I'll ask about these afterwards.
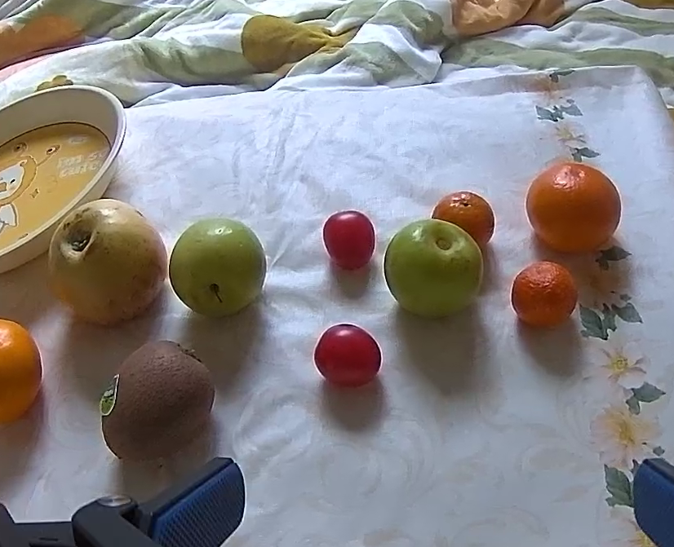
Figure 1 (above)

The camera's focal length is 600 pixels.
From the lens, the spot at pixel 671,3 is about 90.4 cm away.
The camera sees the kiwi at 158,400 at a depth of 26.6 cm.
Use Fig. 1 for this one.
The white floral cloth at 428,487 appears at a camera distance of 26.4 cm.
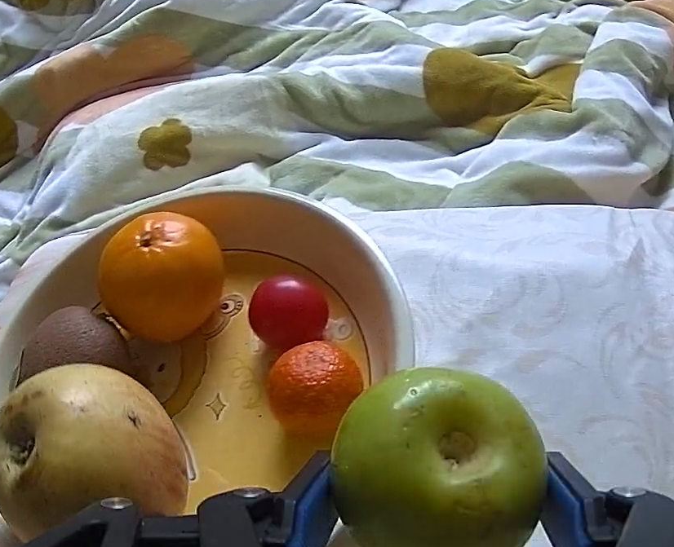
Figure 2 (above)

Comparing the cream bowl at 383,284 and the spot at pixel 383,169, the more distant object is the spot at pixel 383,169.
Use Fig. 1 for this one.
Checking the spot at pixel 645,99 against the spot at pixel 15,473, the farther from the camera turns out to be the spot at pixel 645,99.
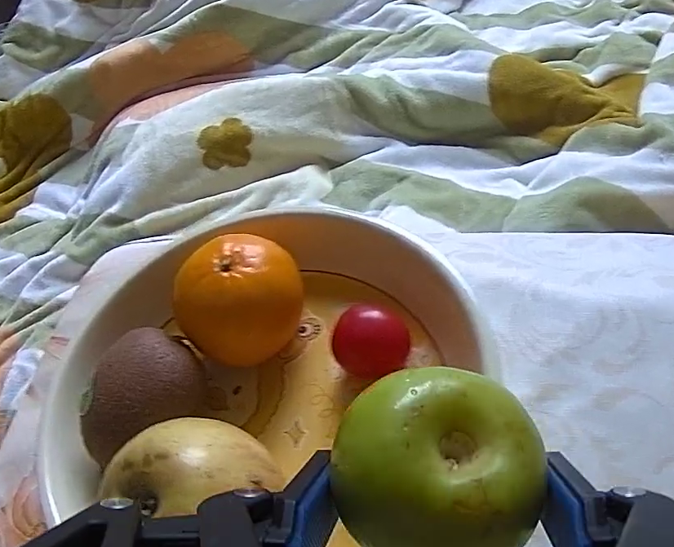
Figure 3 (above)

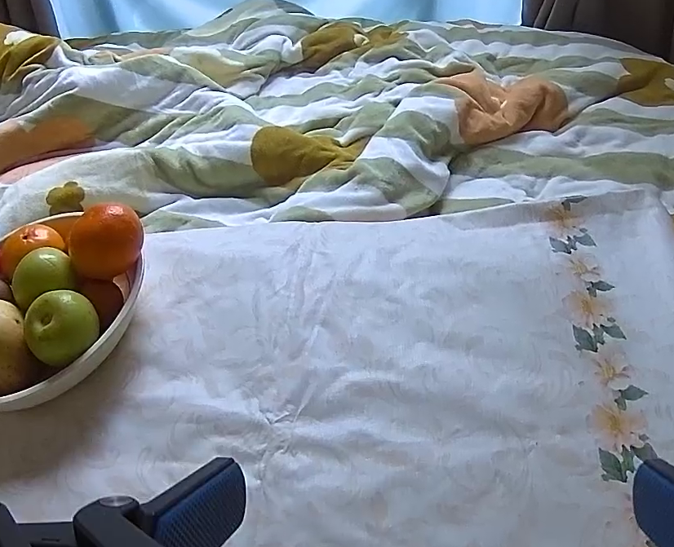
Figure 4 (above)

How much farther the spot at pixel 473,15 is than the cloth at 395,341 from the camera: 110.1 cm.
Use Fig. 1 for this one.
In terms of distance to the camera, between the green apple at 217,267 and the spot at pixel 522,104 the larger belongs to the spot at pixel 522,104.
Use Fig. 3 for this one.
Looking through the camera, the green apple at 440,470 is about 10.7 cm away.
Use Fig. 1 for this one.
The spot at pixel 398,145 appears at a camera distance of 41.6 cm.
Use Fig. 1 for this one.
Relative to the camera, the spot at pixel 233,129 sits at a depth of 44.2 cm.
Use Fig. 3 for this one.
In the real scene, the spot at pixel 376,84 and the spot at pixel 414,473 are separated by 60.0 cm, point to point.
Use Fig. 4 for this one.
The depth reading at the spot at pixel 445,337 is 38.9 cm.
